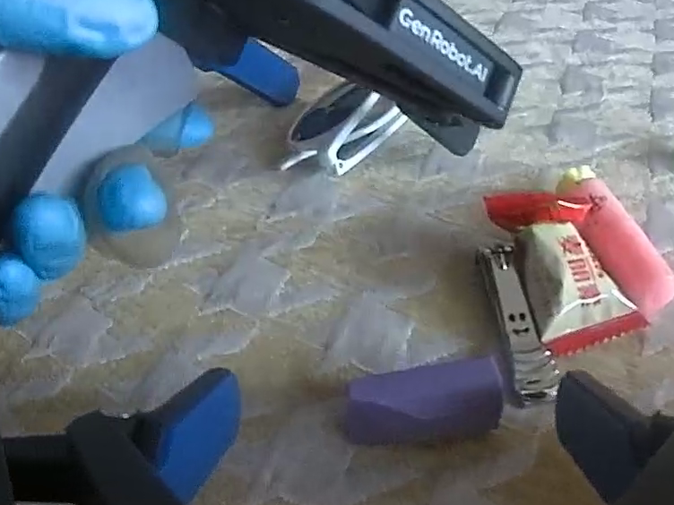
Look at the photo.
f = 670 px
Input: Rotate this picture by 180°. Which side is the pink tube on relative to the purple block near (443, 399), right or left?
Output: left
Input: If the image were flipped so that left becomes right, which side of the pink tube would the purple block near (443, 399) be on, left or right?
Output: right
